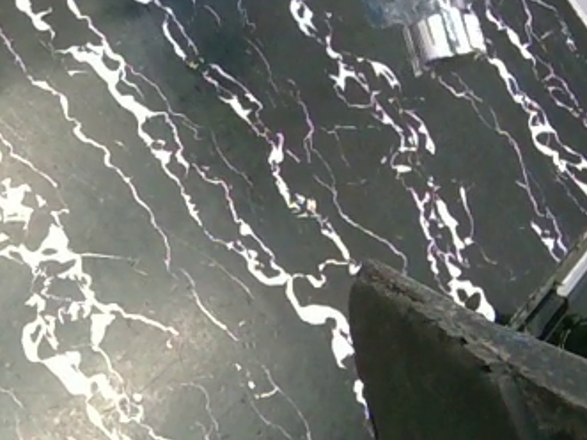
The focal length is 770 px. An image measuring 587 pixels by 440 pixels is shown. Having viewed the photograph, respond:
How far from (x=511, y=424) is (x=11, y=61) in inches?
15.36

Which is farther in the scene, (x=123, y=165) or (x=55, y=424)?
(x=123, y=165)

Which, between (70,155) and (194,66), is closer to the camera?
(70,155)

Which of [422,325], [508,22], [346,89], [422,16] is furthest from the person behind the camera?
[508,22]

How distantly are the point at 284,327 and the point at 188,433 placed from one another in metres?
0.090

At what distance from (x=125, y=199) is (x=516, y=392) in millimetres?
371

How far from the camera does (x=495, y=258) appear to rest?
0.596 meters

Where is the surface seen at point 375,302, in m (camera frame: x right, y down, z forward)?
(0.013, 0.014, 0.140)

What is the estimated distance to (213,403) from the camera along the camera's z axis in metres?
0.451

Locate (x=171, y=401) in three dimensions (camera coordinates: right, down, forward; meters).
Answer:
(-0.070, 0.103, 0.437)

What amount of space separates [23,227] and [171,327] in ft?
0.339

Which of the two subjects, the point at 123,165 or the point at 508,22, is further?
the point at 508,22

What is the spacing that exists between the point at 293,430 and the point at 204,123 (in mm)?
194

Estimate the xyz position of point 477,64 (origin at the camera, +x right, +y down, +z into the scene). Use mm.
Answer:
(137, -120, 624)

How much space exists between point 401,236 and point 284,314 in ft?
0.363

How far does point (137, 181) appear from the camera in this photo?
1.473ft

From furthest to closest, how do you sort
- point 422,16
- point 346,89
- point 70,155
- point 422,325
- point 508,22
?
point 508,22, point 346,89, point 70,155, point 422,16, point 422,325

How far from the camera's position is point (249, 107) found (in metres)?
0.502

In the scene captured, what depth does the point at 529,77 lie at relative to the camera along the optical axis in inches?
25.70

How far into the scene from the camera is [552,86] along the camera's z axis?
26.23 inches

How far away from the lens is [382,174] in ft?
1.811

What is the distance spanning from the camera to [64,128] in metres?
0.430

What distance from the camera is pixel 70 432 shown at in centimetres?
40.2
